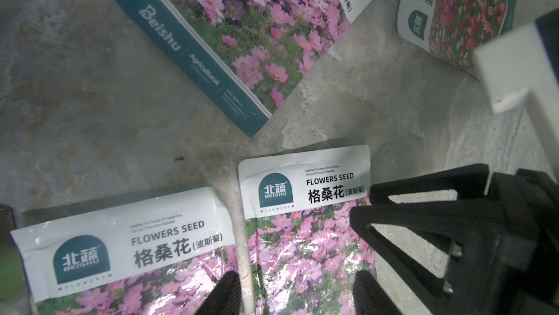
In this image, the depth of the red-pink packet at (455, 14) is roughly 22.8 cm.
From the hand's current position, the red-pink packet at (455, 14) is to the right.
Per the wrist feed, pointing the jaws at the red-pink packet at (455, 14) needs a move up.
